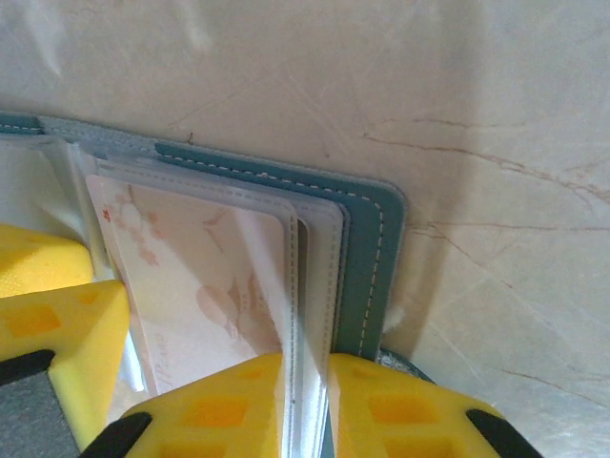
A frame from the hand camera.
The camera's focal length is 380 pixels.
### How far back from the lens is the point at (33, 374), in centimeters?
It's 6.9 cm away.

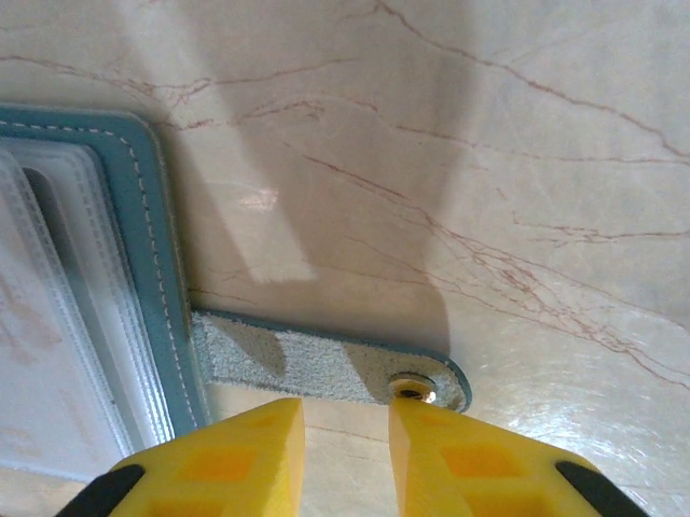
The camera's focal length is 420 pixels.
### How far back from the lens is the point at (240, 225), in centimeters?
It's 7.8 cm away.

